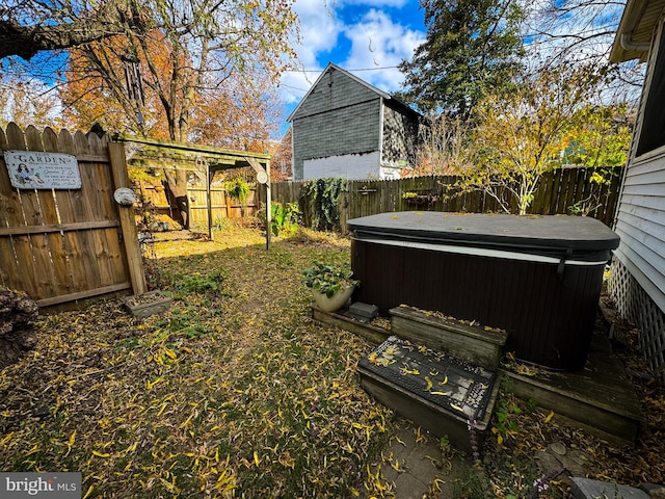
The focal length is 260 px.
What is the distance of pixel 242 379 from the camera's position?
224cm

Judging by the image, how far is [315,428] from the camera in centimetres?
177

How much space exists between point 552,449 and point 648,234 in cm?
240

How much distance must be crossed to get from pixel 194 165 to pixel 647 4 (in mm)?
7432

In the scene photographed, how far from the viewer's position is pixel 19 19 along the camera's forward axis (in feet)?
9.46

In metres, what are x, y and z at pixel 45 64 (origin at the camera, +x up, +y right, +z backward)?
(4.01, -6.25, -5.71)

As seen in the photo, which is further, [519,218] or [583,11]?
[583,11]

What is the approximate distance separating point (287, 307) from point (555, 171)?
5.69 meters

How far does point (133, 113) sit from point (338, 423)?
10051mm

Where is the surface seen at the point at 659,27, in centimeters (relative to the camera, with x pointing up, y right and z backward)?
(255, 375, -301)

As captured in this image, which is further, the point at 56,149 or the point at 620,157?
the point at 620,157

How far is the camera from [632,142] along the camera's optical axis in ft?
12.0

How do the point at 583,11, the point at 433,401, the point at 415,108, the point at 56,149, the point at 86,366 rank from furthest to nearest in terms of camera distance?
the point at 415,108 → the point at 583,11 → the point at 56,149 → the point at 86,366 → the point at 433,401

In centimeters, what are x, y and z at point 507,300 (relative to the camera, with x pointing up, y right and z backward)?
(-41, 139, -208)

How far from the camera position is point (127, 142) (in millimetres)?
4293

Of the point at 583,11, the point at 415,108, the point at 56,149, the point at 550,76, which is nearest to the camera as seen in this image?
the point at 56,149

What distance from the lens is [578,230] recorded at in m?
2.09

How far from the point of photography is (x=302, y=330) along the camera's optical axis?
3.01m

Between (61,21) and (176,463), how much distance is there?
4.59 meters

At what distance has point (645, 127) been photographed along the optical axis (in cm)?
325

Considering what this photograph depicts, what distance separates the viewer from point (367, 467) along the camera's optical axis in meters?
1.55

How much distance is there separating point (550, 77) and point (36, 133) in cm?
715

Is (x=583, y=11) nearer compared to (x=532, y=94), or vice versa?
(x=532, y=94)
